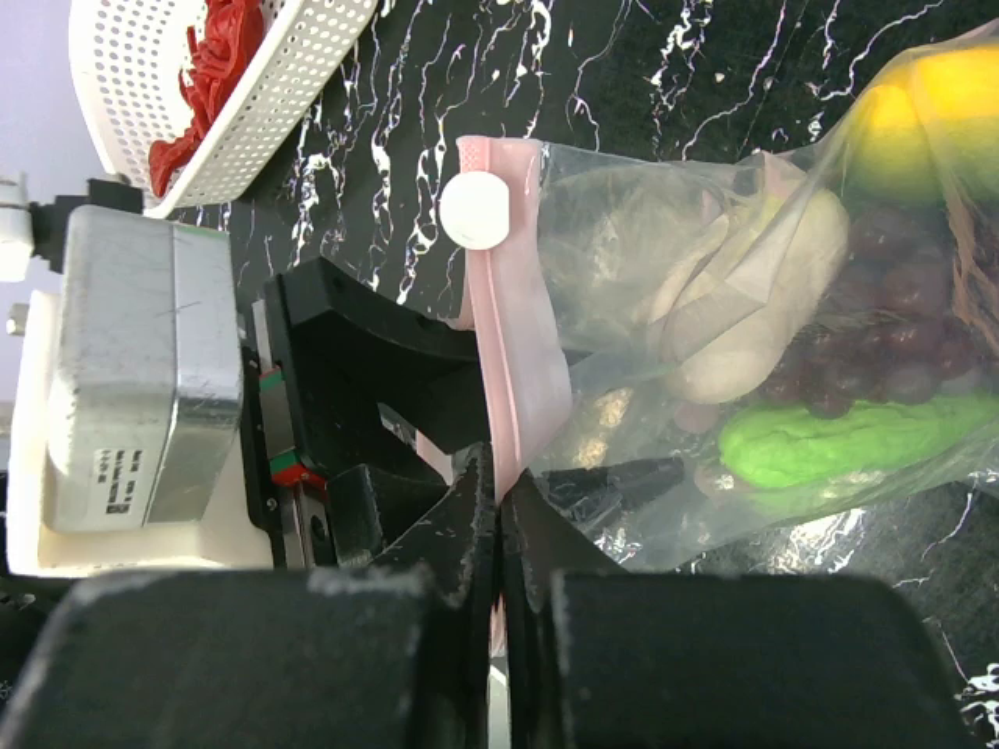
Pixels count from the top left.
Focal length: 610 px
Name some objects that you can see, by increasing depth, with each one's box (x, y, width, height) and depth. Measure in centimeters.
1. dark purple grape bunch: [760, 208, 219, 210], 29.3 cm
2. white plastic basket: [69, 0, 307, 217], 59.9 cm

